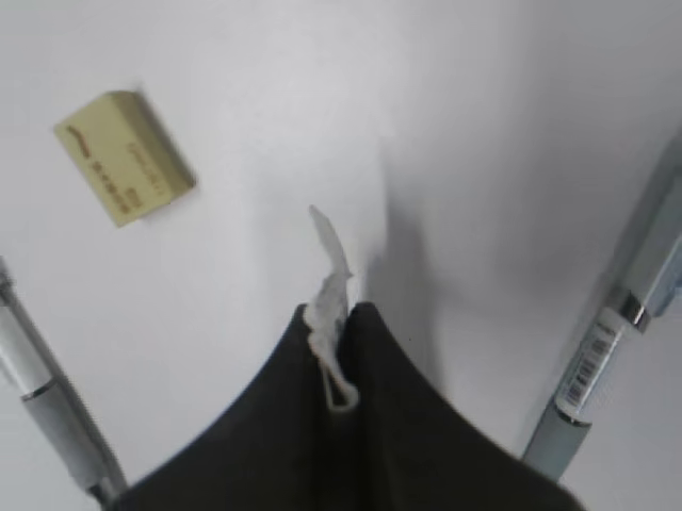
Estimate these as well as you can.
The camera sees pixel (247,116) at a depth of 14.2 cm.
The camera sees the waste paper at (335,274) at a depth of 14.5 cm.
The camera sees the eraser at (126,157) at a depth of 13.9 cm.
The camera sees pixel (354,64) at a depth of 13.4 cm.
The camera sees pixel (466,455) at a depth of 6.6 cm.
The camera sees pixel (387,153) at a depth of 14.0 cm.
